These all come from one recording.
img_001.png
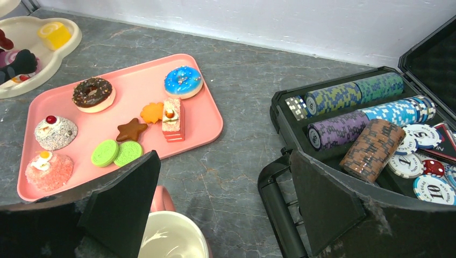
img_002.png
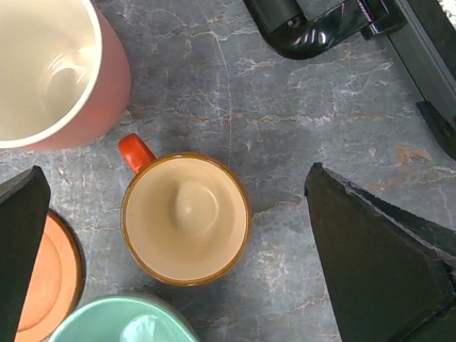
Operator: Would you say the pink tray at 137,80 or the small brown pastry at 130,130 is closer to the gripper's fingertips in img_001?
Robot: small brown pastry
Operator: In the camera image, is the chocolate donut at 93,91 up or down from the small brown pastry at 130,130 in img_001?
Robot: up
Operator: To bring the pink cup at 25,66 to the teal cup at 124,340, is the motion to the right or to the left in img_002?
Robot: right
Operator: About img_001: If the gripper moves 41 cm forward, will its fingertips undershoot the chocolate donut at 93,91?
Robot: No
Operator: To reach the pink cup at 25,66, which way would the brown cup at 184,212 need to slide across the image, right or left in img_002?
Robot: left
